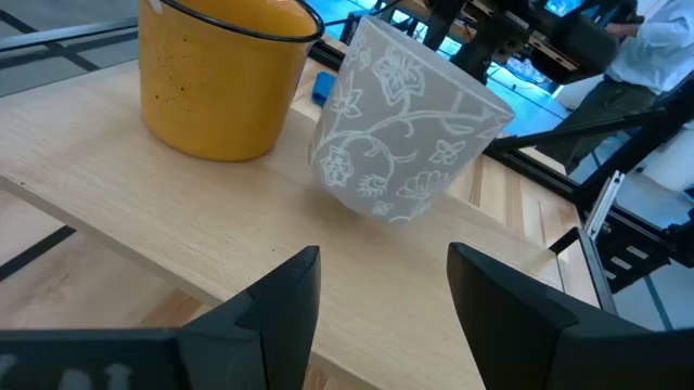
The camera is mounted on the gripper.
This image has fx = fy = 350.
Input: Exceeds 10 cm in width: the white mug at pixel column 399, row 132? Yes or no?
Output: no
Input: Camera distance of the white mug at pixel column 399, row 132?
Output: From the lens, the white mug at pixel column 399, row 132 is about 177 mm away.
